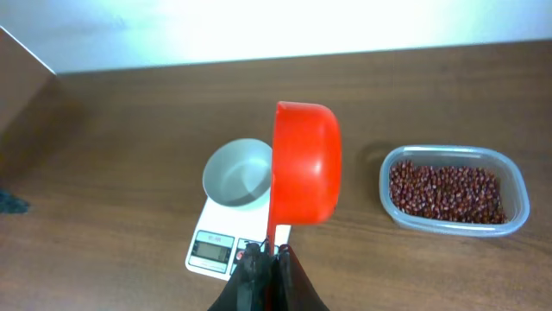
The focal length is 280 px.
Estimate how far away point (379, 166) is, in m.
0.473
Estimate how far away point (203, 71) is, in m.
0.745
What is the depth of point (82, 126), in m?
0.736
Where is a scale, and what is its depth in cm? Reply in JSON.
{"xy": [233, 223], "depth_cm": 44.9}
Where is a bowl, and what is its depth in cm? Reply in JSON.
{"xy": [426, 155], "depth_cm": 39.4}
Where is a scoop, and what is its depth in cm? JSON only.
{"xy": [321, 180], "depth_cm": 9.6}
